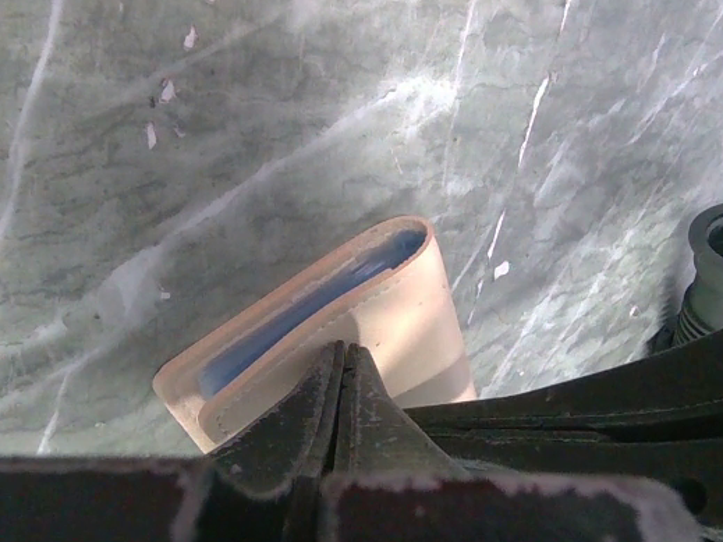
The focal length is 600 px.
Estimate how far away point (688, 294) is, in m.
0.279
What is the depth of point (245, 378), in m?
0.142
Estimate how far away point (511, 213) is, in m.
0.192
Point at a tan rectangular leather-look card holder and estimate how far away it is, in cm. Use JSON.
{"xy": [367, 298], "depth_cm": 14.7}
